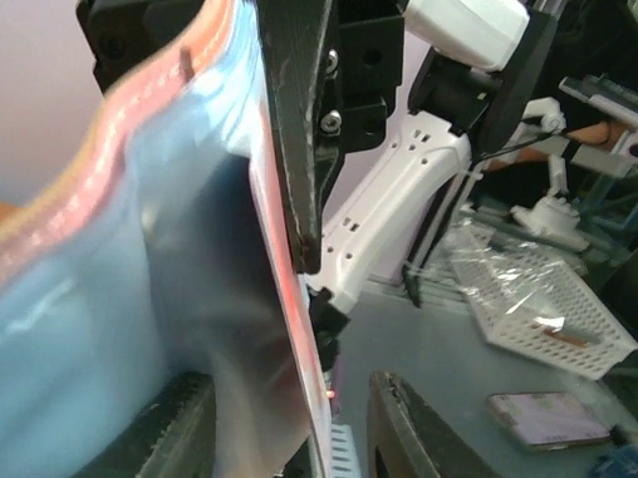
Weighing the spot at pixel (x=464, y=178) against the spot at pixel (x=563, y=295) for camera distance, the nearer is the spot at pixel (x=464, y=178).
The depth of the spot at pixel (x=354, y=458) is 19.4 inches.
The distance between the lens and the spot at pixel (x=459, y=26) is 13.6 inches.
The spot at pixel (x=553, y=369) appears at a camera distance of 30.6 inches.
Taking depth into account, the spot at pixel (x=459, y=26) and the spot at pixel (x=553, y=369) are 24.1 inches apart.
